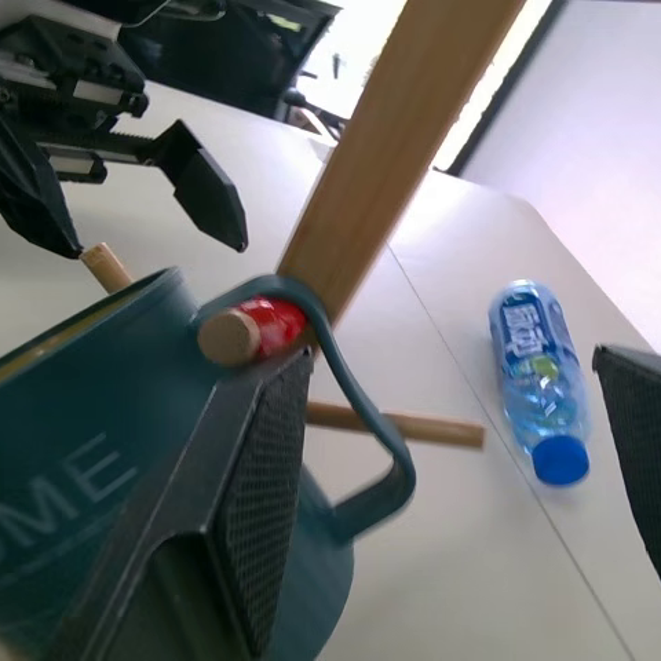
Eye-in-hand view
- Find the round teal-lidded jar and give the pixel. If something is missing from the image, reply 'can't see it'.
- can't see it
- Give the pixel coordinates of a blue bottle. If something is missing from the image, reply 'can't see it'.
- <540, 375>
